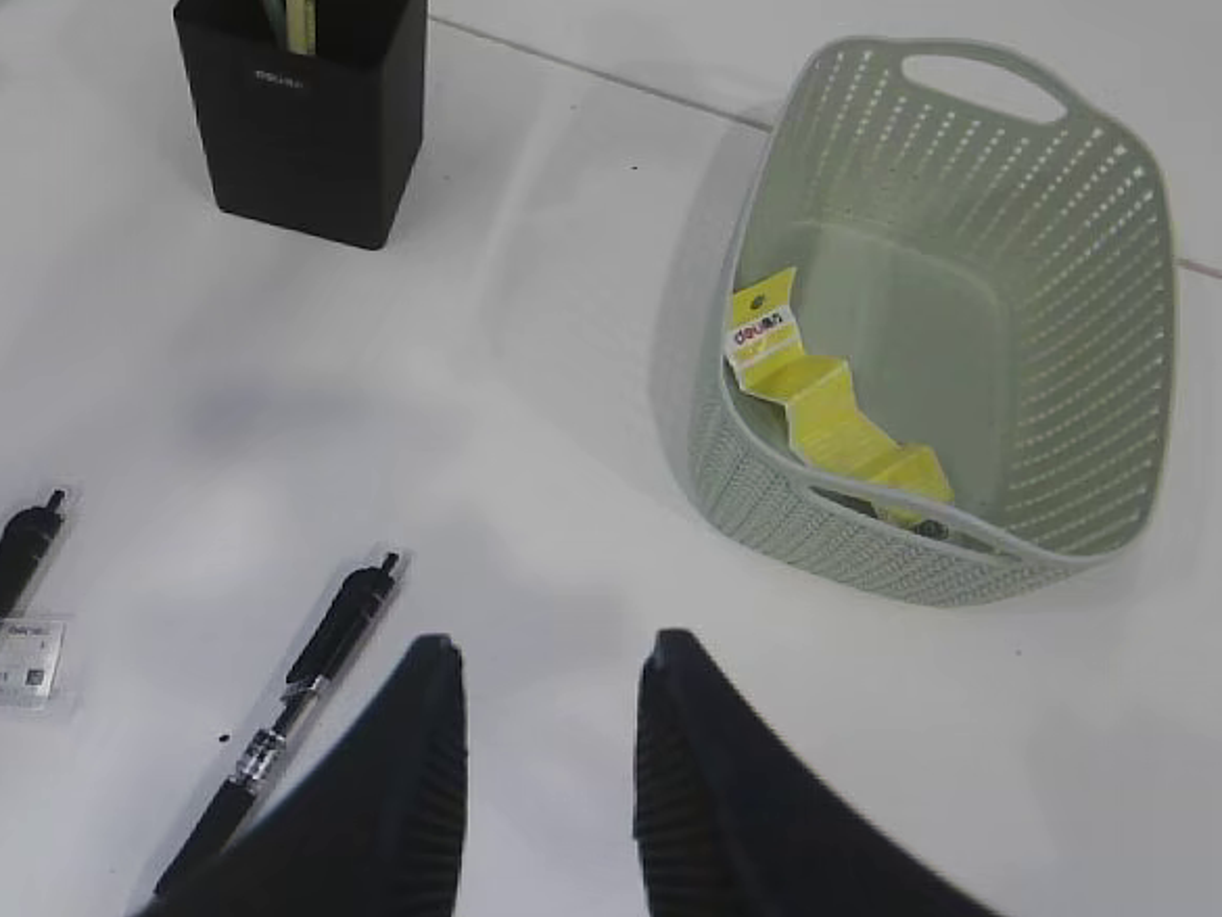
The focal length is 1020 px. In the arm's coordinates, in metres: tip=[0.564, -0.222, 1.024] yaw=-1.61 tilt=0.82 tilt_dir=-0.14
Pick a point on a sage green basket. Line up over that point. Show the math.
Sage green basket: at (1116, 257)
Where the gripper would land: (454, 796)
Offset right in the image ≈ 0.257 m
Offset up in the image ≈ 0.202 m
Image right, in the arm's axes = (cos(yaw), sin(yaw)) = (cos(-1.61), sin(-1.61)) = (-0.039, -0.999)
Image up, in the arm's axes = (-sin(yaw), cos(yaw)) = (0.999, -0.039)
Move = offset right × image right + offset up × image up = 0.257 × (-0.039, -0.999) + 0.202 × (0.999, -0.039) = (0.192, -0.265) m
Target = tip + move = (0.564, -0.222) + (0.192, -0.265) = (0.756, -0.487) m
Distance to move = √(0.192² + (-0.265)²) = 0.327 m
Already lined up (within 0.02 m)? 0.327 ≥ 0.02, so no
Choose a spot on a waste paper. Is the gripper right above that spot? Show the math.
Waste paper: at (826, 397)
Where the gripper would land: (454, 796)
Offset right in the image ≈ 0.149 m
Offset up in the image ≈ 0.156 m
Image right, in the arm's axes = (cos(yaw), sin(yaw)) = (cos(-1.61), sin(-1.61)) = (-0.039, -0.999)
Image up, in the arm's axes = (-sin(yaw), cos(yaw)) = (0.999, -0.039)
Move = offset right × image right + offset up × image up = 0.149 × (-0.039, -0.999) + 0.156 × (0.999, -0.039) = (0.150, -0.155) m
Target = tip + move = (0.564, -0.222) + (0.150, -0.155) = (0.714, -0.377) m
Distance to move = √(0.150² + (-0.155)²) = 0.216 m
Lined up (within 0.02 m)? 0.216 ≥ 0.02, so no
